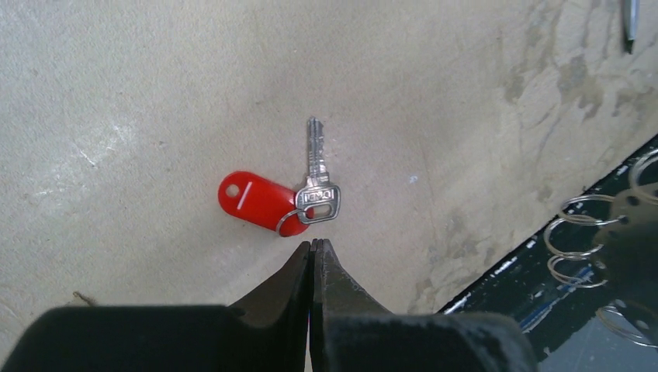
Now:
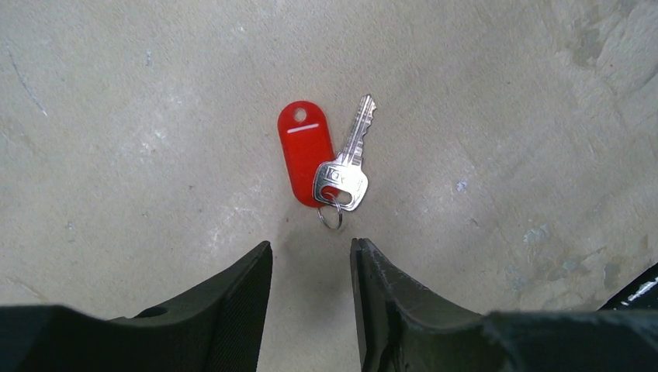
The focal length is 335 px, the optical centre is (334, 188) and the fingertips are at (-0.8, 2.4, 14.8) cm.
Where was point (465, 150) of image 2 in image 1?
[422, 151]
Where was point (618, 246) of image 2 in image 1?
[498, 236]
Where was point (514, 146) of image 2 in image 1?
[455, 154]
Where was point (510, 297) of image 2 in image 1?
[426, 270]
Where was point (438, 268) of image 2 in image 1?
[381, 244]
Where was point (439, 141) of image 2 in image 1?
[405, 139]
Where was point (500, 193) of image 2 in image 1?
[437, 188]
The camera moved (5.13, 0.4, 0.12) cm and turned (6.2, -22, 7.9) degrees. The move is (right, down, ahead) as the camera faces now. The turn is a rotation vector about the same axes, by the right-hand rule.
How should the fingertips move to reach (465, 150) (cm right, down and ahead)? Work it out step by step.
In image 1: (422, 151)
Lens distortion: small
Corrected for the turn = (422, 151) rotated by (-6.2, 22, -7.9) degrees = (577, 160)
Shift in x = 577 - 465 = 112 px
Pixels from centre = 577 - 334 = 243 px
Depth = (focal length * move right - pixels from centre * move ahead) / shift = (335 * 5.13 - 243 * 0.12) / 112 = (1718.55 - 29.16) / 112 = 1689.39 / 112 = 15.1 cm
Right of the camera = (x - centre x) * depth / focal length = (465 - 334) * 15.1 / 335 = 5.9 cm
Down from the camera = (y - centre y) * depth / focal length = (150 - 188) * 15.1 / 335 = -1.7 cm
From the fingertips = (right, down, depth) - fingertips = (5.9, -1.7, 15.1) - (-0.8, 2.4, 14.8) = (6.7, -4.1, 0.3) cm
Would closing now pinch that exact spot? no
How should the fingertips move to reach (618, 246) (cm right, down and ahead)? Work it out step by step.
In image 1: (498, 236)
Lens distortion: small
Corrected for the turn = (498, 236) rotated by (-6.2, 22, -7.9) degrees = (725, 255)
Shift in x = 725 - 618 = 107 px
Pixels from centre = 725 - 334 = 391 px
Depth = (focal length * move right - pixels from centre * move ahead) / shift = (335 * 5.13 - 391 * 0.12) / 107 = (1718.55 - 46.92) / 107 = 1671.63 / 107 = 15.6 cm
Right of the camera ~ 13.5 cm
Down from the camera ~ 2.7 cm
From the fingertips = (right, down, depth) - fingertips = (13.5, 2.7, 15.6) - (-0.8, 2.4, 14.8) = (14.3, 0.3, 0.8) cm
Would closing now pinch that exact spot? no
